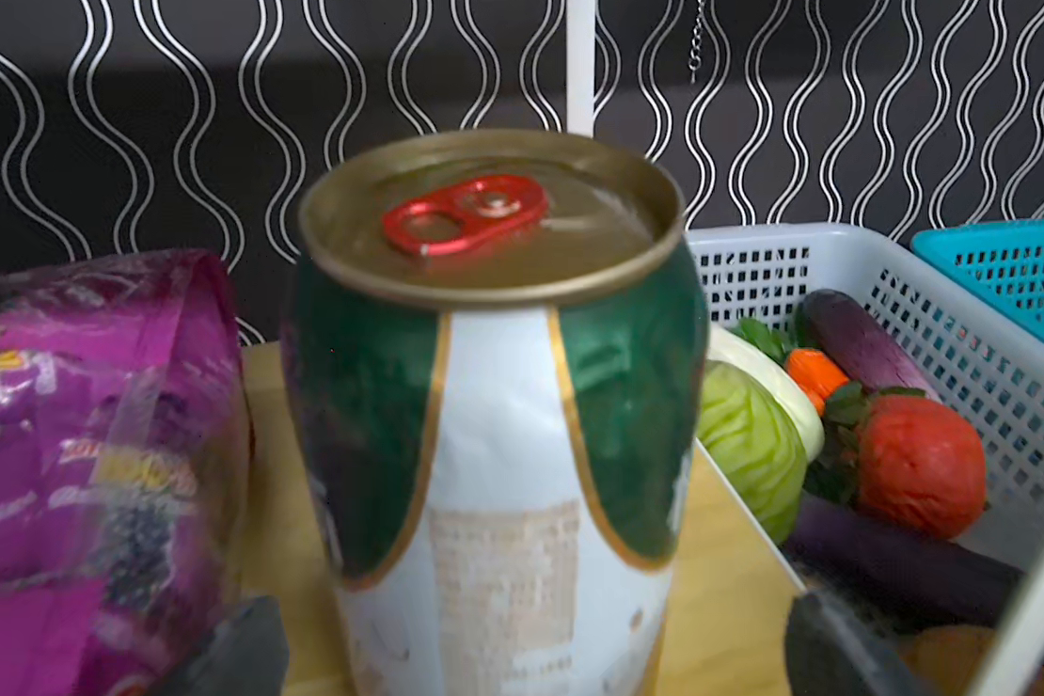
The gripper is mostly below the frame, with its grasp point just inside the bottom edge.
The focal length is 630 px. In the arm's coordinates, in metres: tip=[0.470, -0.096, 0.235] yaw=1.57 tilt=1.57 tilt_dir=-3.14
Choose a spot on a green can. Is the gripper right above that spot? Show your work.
Green can: at (493, 326)
Spot straight below the gripper: (532, 639)
Gap right in the picture ≈ -0.005 m
Gap up in the picture ≈ 0.001 m
Picture right, in the arm's axes = (cos(yaw), sin(yaw)) = (cos(1.57), sin(1.57)) = (0.001, 1.000)
Picture up, in the arm's axes = (-sin(yaw), cos(yaw)) = (-1.000, 0.001)
Move = gap right × picture right + gap up × picture up = -0.005 × (0.001, 1.000) + 0.001 × (-1.000, 0.001) = (-0.001, -0.005) m
New position = tip + move = (0.470, -0.096) + (-0.001, -0.005) = (0.469, -0.101) m
Distance to move = √((-0.001)² + (-0.005)²) = 0.005 m
Lined up (within 0.02 m)? 0.005 < 0.02, so yes
